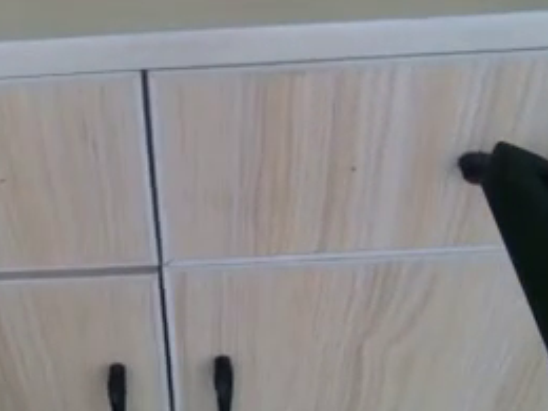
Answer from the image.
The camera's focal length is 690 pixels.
**Question:** camera to pixel column 317, row 319 distance pls
In cm, please.
**Answer:** 50.3 cm.

**Question:** Quick one: pixel column 359, row 161 nearer the lens than pixel column 85, row 338?
**Answer:** Yes.

**Question:** Distance of pixel column 62, row 167 from the lens in cm?
**Answer:** 36.9 cm.

**Question:** Tell me how far into the scene pixel column 112, row 211 sits, measured from the camera. In cm, please.
**Answer:** 39.8 cm.

**Question:** i need the depth for pixel column 315, row 218
In cm, please.
**Answer:** 43.4 cm.

